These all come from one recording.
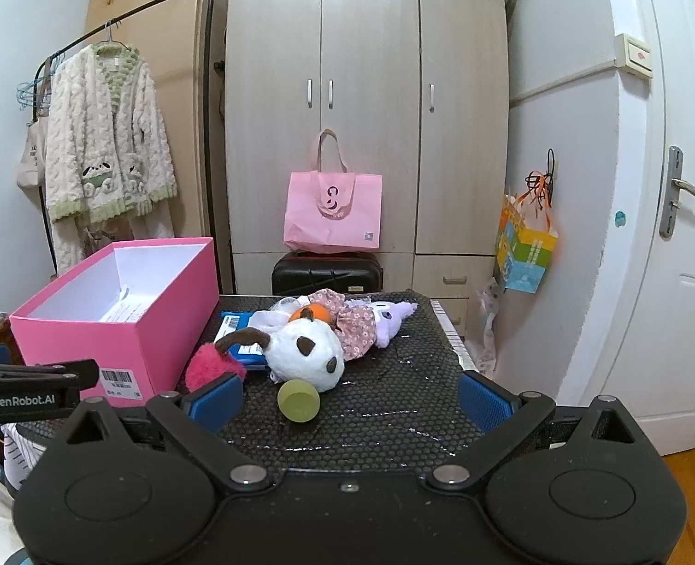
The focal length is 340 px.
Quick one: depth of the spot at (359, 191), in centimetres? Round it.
It's roughly 110 centimetres from the lens.
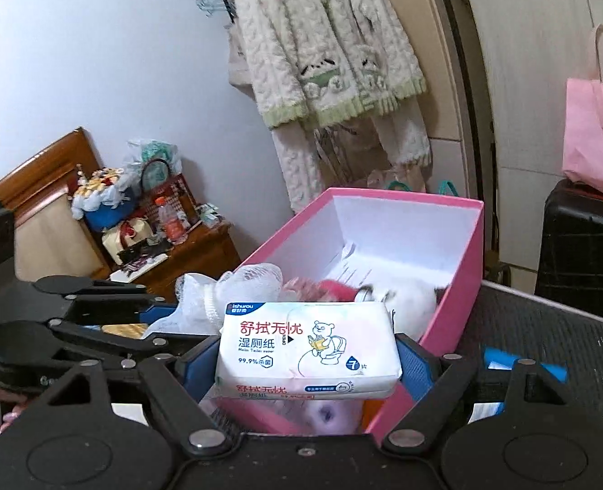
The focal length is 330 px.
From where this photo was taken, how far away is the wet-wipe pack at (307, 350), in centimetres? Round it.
I'd estimate 13 centimetres.
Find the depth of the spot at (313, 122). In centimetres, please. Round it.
Roughly 93 centimetres from the viewpoint.
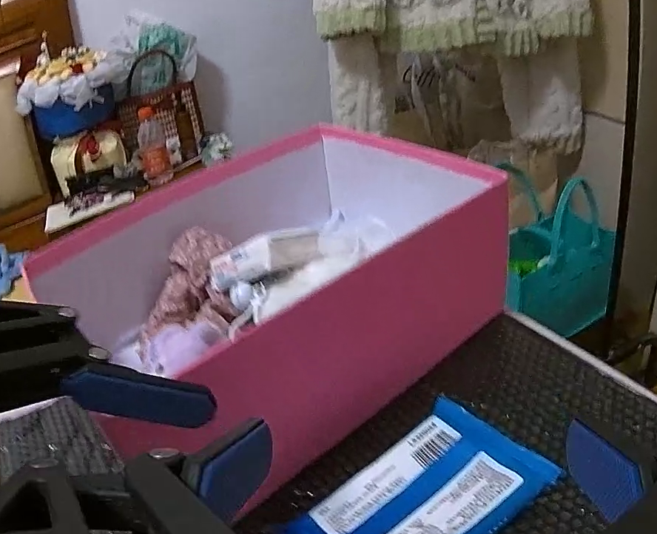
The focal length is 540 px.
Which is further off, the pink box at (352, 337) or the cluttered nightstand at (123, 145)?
That would be the cluttered nightstand.
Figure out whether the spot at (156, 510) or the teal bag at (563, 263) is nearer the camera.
The spot at (156, 510), by the look of it.
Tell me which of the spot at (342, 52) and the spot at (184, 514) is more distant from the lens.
I think the spot at (342, 52).
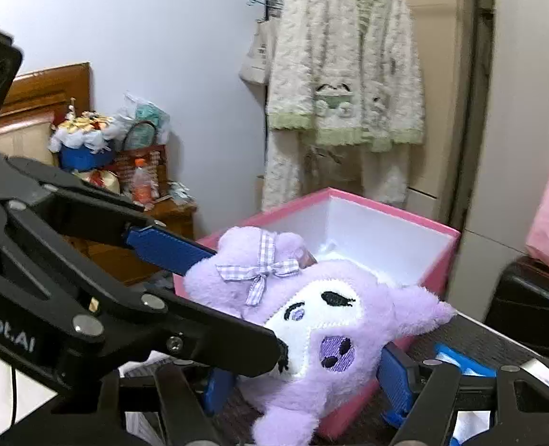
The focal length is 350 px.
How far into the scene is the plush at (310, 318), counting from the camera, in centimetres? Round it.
It's 13 centimetres away.
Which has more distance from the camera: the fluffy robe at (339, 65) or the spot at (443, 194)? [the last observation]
My answer is the spot at (443, 194).
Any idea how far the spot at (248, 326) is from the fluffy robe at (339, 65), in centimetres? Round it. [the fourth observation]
It's about 101 centimetres.
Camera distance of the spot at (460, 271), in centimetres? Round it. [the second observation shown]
Approximately 26 centimetres.
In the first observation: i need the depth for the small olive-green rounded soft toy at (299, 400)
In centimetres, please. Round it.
30 centimetres from the camera.
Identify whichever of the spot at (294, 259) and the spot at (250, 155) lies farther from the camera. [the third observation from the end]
The spot at (250, 155) is deeper.
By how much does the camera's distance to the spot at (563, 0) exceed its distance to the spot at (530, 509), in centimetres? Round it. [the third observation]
I'd say 66 centimetres.
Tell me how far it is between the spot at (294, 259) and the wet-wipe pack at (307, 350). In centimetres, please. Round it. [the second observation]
roughly 27 centimetres
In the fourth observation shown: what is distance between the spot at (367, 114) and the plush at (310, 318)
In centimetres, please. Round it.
~105 centimetres
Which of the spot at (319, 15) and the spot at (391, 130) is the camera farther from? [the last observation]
The spot at (391, 130) is further away.
